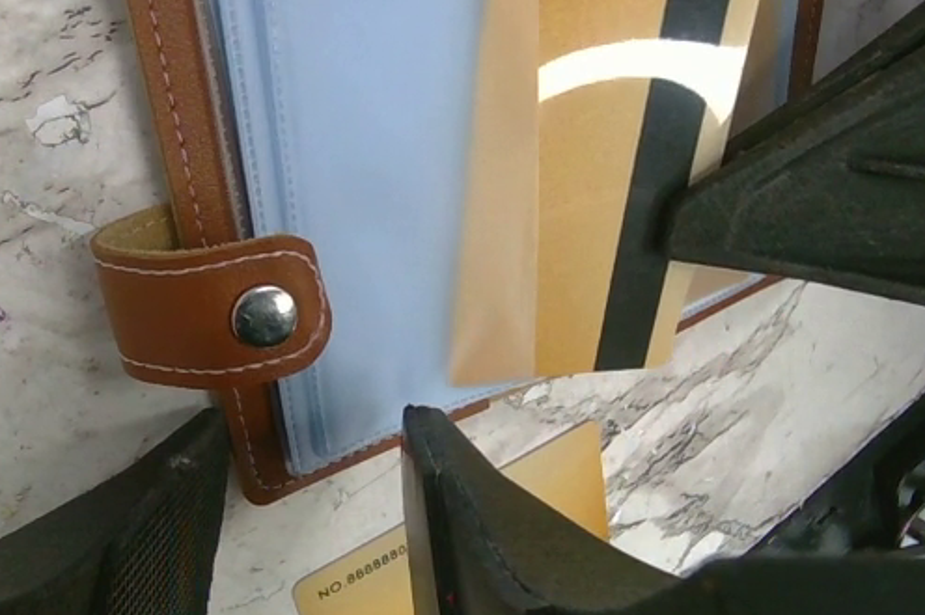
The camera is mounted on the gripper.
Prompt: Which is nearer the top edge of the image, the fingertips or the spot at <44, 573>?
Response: the fingertips

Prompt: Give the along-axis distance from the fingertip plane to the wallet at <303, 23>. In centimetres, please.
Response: 3.5

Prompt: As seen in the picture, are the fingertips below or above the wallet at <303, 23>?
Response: below

